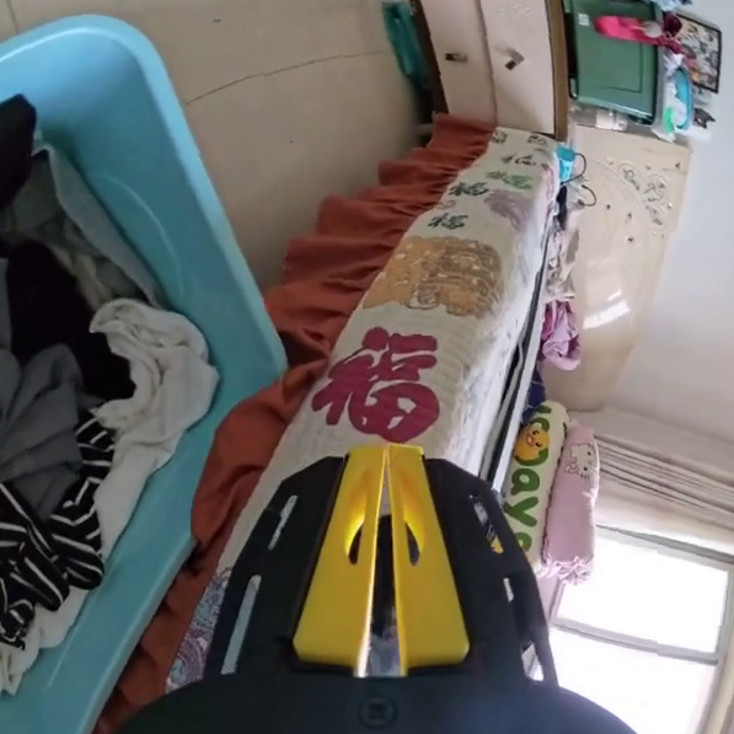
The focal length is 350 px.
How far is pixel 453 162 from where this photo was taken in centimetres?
88.3

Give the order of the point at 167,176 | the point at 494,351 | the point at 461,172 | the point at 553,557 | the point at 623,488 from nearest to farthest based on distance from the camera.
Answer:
the point at 167,176 → the point at 494,351 → the point at 461,172 → the point at 553,557 → the point at 623,488

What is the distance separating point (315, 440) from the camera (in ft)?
1.100

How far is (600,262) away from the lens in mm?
1706

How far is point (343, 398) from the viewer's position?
357 mm

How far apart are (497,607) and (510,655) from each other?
0.012 meters

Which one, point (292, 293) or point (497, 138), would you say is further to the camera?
point (497, 138)

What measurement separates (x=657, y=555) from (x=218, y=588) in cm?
319.6

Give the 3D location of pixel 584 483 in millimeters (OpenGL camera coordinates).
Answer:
(1204, -595, -1590)

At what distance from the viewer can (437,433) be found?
332 millimetres

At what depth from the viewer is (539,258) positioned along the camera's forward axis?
77.8 centimetres

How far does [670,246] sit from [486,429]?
2.027 meters

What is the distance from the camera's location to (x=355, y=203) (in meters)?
0.644

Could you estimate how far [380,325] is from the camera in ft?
1.394

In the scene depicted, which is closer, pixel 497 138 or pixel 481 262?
pixel 481 262

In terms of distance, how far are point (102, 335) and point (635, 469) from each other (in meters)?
2.998

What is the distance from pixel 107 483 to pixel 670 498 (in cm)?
306.8

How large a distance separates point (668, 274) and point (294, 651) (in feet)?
8.175

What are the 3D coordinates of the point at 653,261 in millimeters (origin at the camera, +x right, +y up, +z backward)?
(1626, 710, -1572)

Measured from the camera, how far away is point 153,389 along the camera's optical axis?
1.270ft

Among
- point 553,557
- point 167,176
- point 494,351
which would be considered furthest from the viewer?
point 553,557

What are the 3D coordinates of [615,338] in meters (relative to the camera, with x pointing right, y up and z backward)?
(1.714, 0.276, -2.057)

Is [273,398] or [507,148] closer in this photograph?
[273,398]
